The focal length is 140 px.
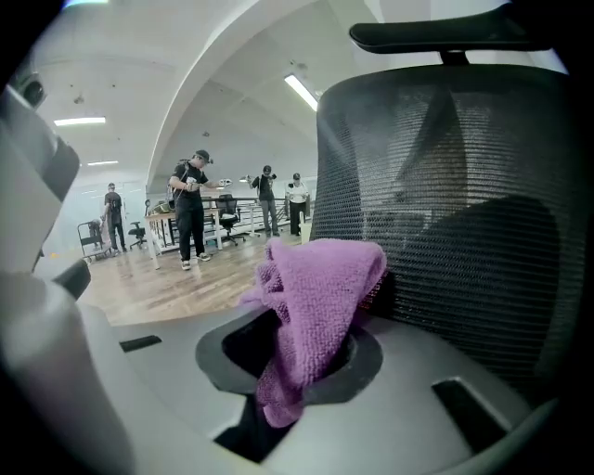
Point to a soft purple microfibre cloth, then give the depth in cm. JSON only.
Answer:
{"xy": [316, 287], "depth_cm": 6.6}

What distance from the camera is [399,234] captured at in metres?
0.085

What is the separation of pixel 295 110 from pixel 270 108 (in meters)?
0.652

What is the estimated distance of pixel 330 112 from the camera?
0.163m

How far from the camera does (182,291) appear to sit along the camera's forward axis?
3.651 ft

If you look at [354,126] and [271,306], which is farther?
[354,126]

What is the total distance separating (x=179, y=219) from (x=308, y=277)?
2.012 meters

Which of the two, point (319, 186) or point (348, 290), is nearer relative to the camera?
point (348, 290)

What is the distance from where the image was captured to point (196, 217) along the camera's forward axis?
1.652m

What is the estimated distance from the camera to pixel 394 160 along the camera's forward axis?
0.097m

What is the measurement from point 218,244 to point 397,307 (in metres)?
2.797

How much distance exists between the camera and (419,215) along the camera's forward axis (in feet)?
0.255

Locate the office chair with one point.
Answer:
[464,213]

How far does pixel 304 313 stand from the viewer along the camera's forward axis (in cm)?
6.2

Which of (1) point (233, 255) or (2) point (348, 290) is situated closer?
(2) point (348, 290)

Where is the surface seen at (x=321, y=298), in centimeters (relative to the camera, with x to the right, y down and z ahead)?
(1.4, 3.1, 6.3)

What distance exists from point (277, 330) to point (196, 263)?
2.275 m

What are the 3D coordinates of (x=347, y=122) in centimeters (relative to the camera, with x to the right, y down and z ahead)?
(6.7, -13.8, 14.0)

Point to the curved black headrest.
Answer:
(445, 32)

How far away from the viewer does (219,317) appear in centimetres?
6.1
